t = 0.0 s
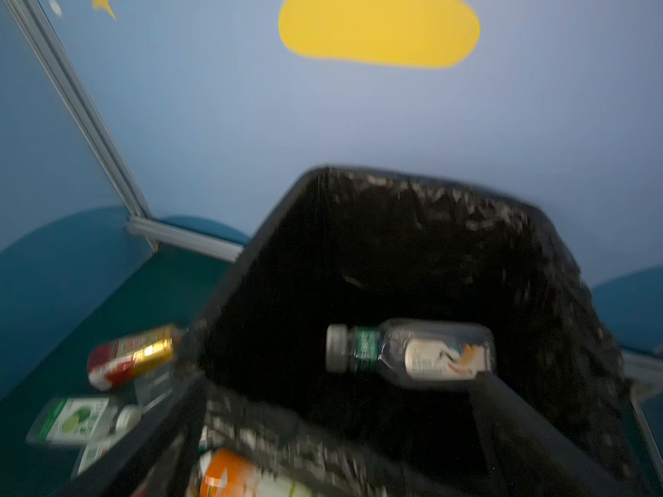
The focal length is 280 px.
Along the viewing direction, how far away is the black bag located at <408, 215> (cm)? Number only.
36.4
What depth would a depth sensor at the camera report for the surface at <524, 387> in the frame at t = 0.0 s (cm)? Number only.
29.6
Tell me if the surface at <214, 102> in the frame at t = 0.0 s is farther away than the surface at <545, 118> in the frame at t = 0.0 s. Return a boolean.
True
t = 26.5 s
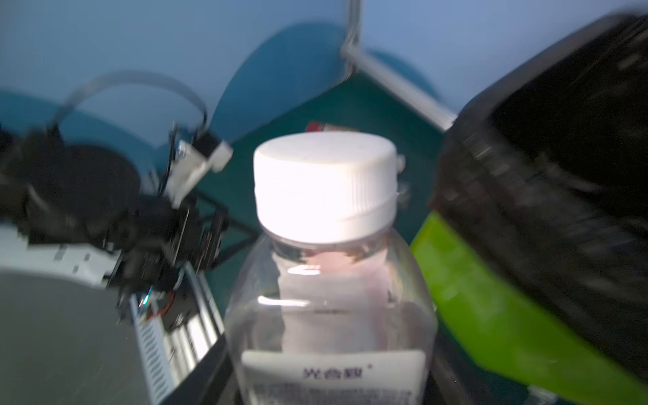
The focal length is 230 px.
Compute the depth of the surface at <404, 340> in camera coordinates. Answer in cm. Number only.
5.4
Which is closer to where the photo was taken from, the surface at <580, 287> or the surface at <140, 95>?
surface at <580, 287>
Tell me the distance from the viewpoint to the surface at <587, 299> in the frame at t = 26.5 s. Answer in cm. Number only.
17.6
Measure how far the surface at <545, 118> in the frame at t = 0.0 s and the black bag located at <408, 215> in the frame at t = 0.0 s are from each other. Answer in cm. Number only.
19.8
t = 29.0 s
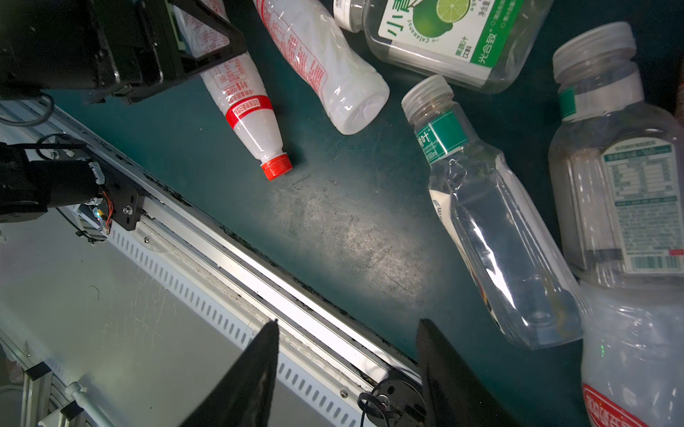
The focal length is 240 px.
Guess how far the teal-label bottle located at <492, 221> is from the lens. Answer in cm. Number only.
17.5
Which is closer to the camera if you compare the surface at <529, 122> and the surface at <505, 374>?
surface at <529, 122>
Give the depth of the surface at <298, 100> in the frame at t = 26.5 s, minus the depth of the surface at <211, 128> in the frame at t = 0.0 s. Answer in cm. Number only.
27.5
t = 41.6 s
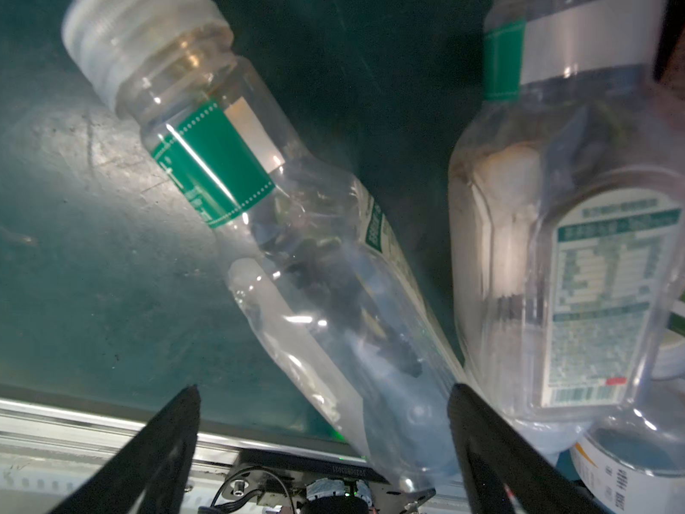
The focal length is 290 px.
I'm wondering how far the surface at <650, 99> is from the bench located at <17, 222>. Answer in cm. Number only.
23.3
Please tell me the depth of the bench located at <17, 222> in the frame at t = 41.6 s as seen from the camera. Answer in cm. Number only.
11.7
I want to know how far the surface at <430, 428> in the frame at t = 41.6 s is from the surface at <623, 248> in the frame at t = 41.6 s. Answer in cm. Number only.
8.7
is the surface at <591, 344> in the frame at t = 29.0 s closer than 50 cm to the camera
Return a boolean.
True
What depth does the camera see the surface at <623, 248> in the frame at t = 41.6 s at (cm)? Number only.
8.5
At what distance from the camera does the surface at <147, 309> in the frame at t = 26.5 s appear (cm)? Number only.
48.2
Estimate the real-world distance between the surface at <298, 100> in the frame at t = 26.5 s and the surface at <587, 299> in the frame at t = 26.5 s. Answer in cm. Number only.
76.1
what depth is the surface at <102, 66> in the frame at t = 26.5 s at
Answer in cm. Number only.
46.5
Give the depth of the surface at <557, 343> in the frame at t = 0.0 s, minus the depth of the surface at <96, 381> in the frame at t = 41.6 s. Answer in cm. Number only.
7.0
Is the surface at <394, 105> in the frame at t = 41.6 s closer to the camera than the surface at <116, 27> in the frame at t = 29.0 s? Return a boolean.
True
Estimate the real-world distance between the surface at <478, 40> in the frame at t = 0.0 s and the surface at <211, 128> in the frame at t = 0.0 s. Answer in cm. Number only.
43.7
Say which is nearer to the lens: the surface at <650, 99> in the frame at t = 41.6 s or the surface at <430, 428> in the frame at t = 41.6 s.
surface at <650, 99> in the frame at t = 41.6 s
